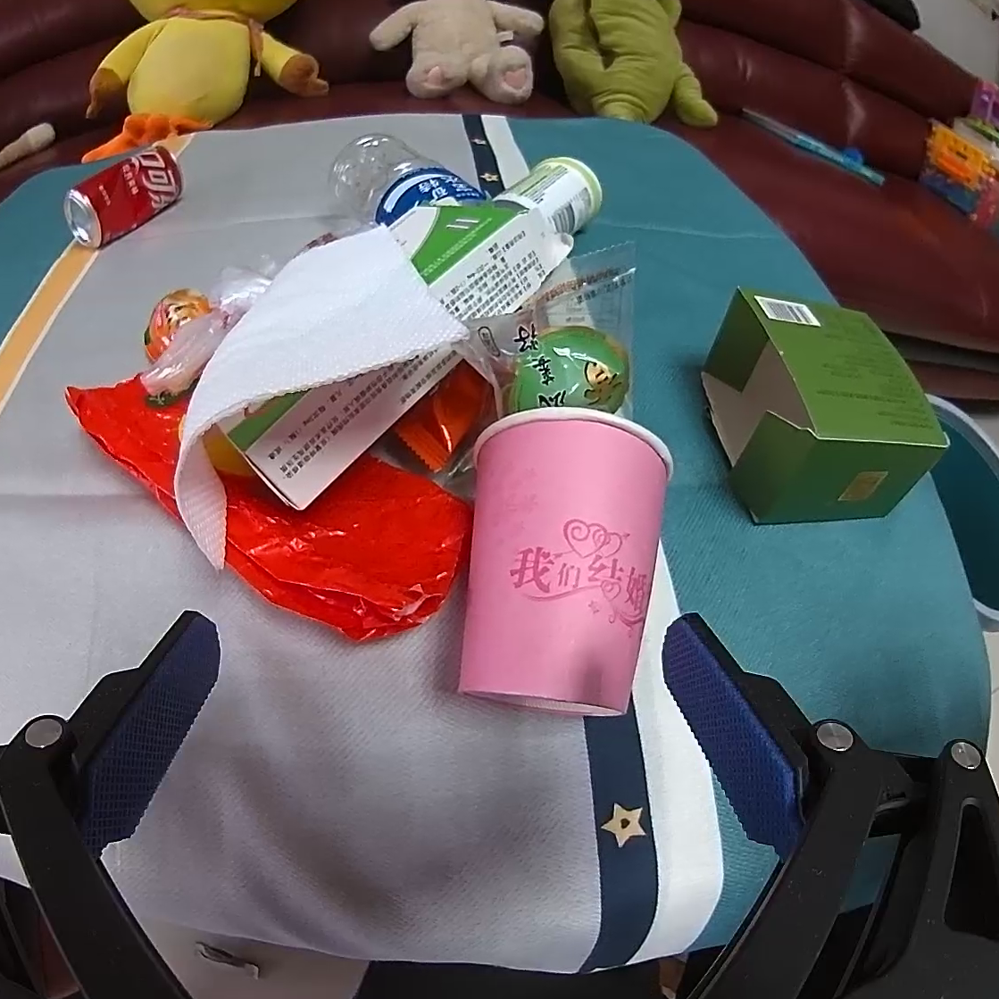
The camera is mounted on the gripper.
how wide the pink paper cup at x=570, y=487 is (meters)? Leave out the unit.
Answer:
0.057
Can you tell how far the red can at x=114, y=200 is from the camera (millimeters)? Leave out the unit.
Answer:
338
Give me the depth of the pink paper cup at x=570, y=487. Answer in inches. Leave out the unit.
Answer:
6.2
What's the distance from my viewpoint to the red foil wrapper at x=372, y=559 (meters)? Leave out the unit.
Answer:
0.186
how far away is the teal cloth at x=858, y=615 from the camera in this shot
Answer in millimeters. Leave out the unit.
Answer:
192
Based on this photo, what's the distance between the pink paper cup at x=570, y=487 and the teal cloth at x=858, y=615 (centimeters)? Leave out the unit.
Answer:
17.1
